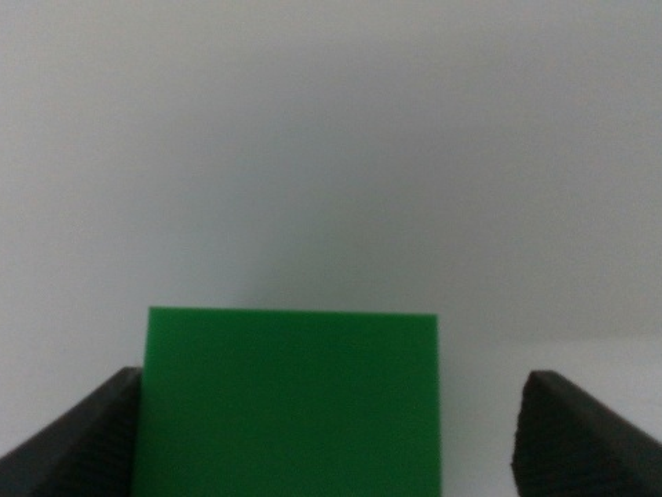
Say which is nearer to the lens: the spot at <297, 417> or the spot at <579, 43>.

The spot at <297, 417>.

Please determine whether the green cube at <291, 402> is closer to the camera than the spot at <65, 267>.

Yes.

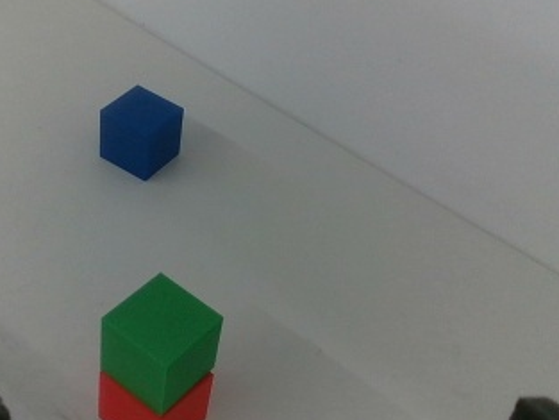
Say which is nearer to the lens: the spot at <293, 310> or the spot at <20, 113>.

The spot at <293, 310>.

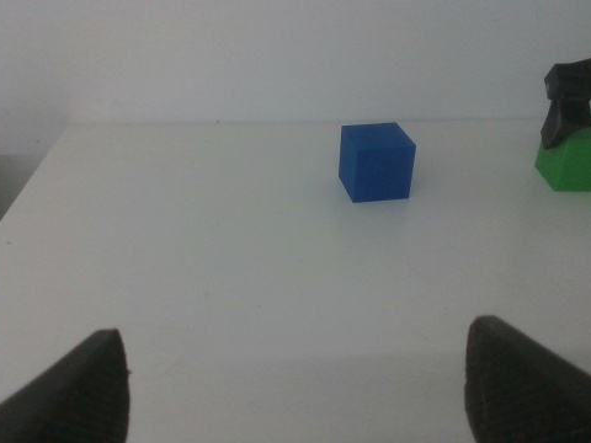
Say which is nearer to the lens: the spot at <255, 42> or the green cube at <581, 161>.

The green cube at <581, 161>.

